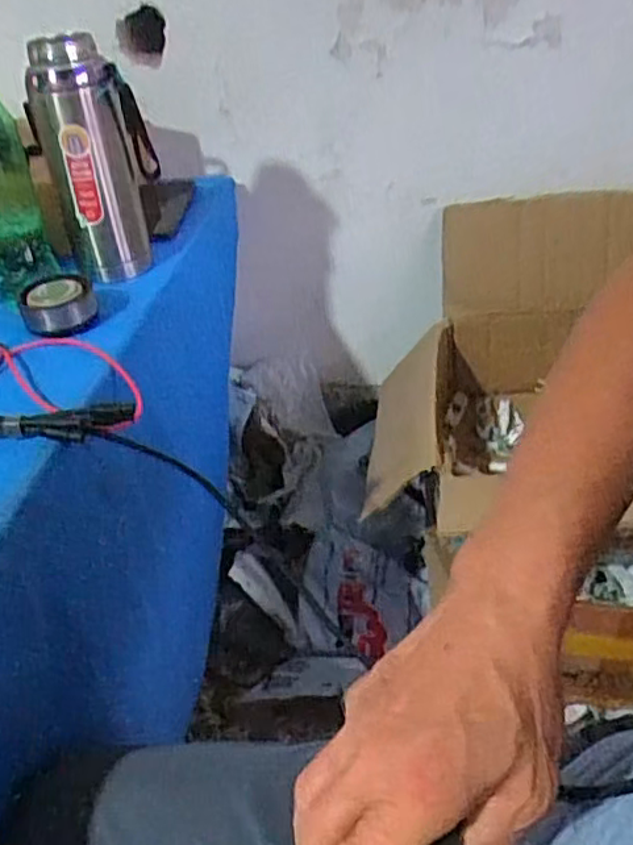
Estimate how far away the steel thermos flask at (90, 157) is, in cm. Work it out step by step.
Edge pixels: (57, 33), (139, 275)
Real size ≈ 24.8 cm
Size in pixels = √((139 − 57)² + (275 − 33)²) = 256 px
Focal length ≈ 760 px
Distance = focal length × real size ÷ size in pixels = 760 × 24.8 ÷ 256 = 73.6 cm
